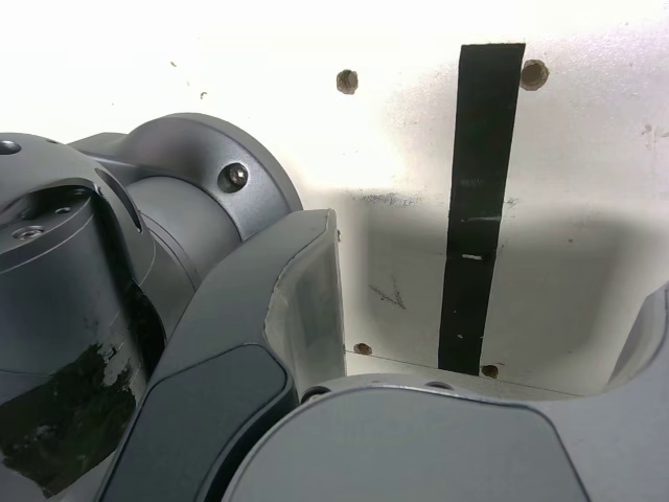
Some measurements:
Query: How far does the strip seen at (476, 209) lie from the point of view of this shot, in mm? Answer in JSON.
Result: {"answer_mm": 162}
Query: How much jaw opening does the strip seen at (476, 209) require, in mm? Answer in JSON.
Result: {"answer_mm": 20}
